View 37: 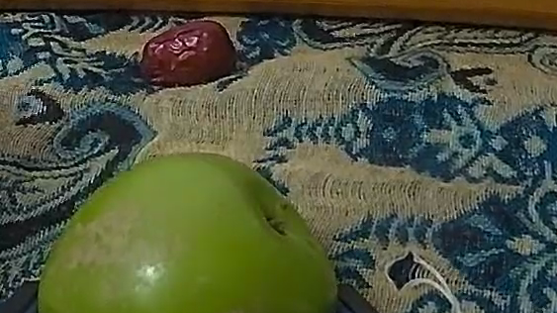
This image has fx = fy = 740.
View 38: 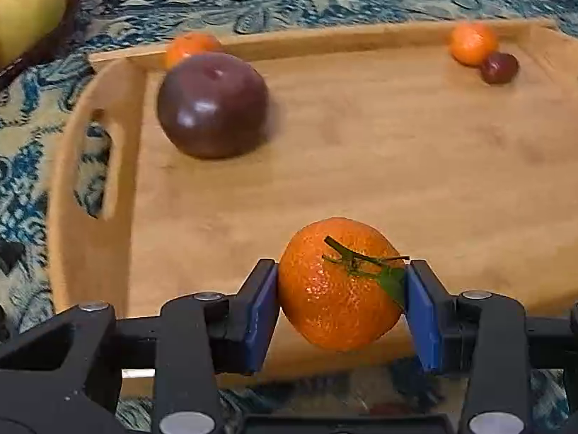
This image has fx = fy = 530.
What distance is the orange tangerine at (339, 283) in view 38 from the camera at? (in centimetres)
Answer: 12.9 centimetres
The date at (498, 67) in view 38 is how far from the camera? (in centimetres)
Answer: 36.3 centimetres
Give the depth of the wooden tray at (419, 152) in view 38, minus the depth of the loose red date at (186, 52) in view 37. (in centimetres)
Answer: 8.8 centimetres
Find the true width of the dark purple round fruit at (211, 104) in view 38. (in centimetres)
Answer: 6.4 centimetres
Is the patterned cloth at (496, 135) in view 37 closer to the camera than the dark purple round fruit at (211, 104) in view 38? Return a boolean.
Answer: true
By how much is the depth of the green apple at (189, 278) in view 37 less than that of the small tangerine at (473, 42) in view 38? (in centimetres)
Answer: 26.7 centimetres
